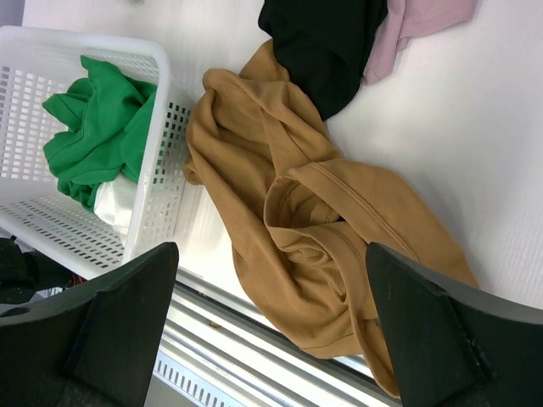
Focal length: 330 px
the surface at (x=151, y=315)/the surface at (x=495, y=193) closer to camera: The surface at (x=151, y=315).
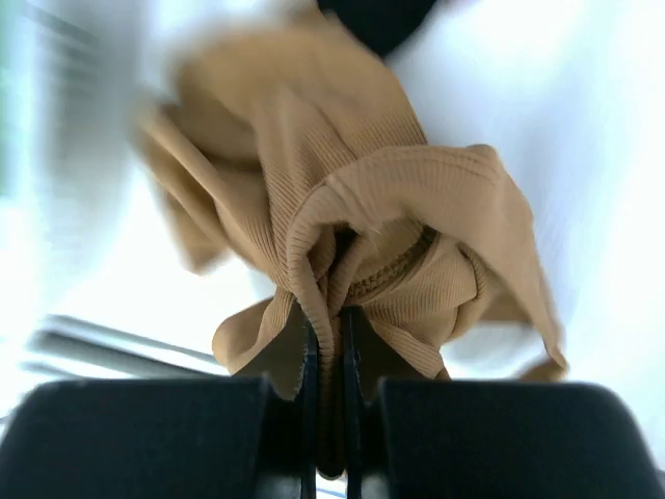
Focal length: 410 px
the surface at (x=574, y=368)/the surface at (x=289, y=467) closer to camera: The surface at (x=289, y=467).
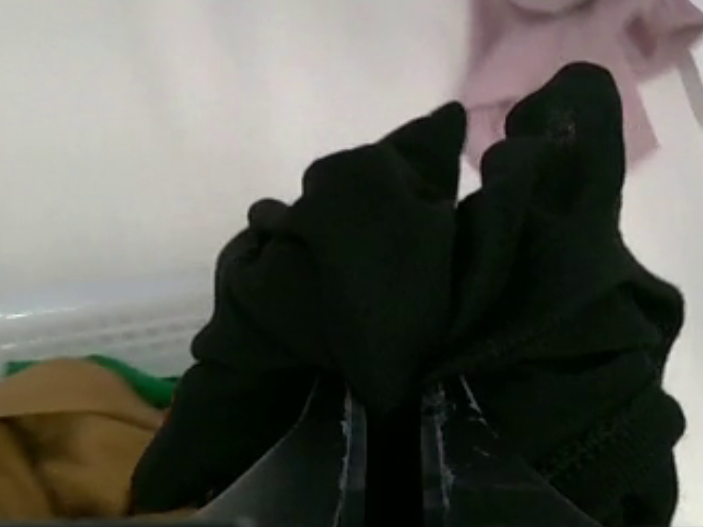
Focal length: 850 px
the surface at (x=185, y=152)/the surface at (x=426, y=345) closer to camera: The surface at (x=426, y=345).
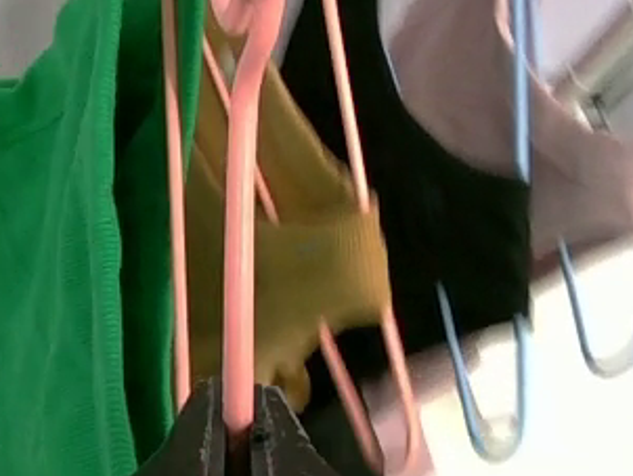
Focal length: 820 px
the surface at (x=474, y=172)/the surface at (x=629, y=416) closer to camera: The surface at (x=474, y=172).
